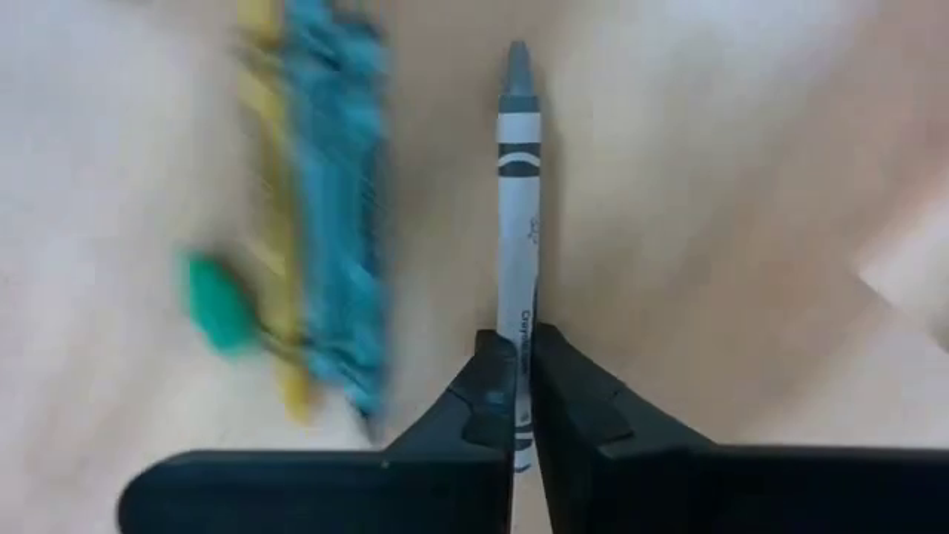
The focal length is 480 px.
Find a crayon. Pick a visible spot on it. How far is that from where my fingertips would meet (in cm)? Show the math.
Where the fingertips would meet: at (522, 355), depth ≈ 11.0 cm
Crayon: at (518, 195), depth ≈ 9.0 cm
Forward = object depth − fingertip depth = 9.0 − 11.0 = -2.0 cm
Right of the fingertips ≈ -0.2 cm
Down from the fingertips ≈ -3.3 cm
Distance = √(forward² + right² + down²) = √((-2.0)² + (-0.2)² + (-3.3)²) = 3.9 cm
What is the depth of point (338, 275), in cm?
9.9
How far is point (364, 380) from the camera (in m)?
0.109
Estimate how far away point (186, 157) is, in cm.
9.7
